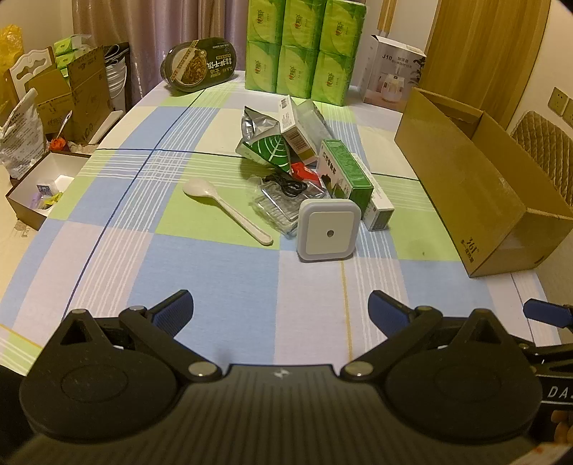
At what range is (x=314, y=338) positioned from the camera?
0.233 m

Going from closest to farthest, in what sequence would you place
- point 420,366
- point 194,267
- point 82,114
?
point 420,366 → point 194,267 → point 82,114

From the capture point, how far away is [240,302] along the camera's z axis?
250mm

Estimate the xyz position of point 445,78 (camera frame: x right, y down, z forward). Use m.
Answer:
(0.541, -0.494, 0.659)

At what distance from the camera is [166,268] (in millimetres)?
264

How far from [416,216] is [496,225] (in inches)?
5.17

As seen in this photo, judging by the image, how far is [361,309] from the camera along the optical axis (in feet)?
0.843

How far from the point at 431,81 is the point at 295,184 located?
73.1cm

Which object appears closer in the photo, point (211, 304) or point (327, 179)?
point (211, 304)

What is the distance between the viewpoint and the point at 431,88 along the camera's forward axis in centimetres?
69.5

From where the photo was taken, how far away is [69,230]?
272 mm

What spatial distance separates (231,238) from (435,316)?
0.248 m

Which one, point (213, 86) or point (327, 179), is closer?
point (327, 179)

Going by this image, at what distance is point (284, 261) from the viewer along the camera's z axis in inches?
11.34

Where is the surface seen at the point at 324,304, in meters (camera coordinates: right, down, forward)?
(0.043, 0.077, 0.258)

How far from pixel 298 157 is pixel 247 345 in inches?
11.77

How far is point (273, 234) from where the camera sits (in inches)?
12.31

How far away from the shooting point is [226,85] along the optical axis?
606 mm

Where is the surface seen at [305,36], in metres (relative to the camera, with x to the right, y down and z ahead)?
(0.051, -0.417, 0.471)

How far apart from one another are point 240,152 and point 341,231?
16.8cm

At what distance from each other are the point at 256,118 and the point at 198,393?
0.419 m

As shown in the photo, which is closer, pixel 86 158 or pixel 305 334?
pixel 305 334

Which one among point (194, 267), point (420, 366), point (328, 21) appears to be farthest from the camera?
point (328, 21)
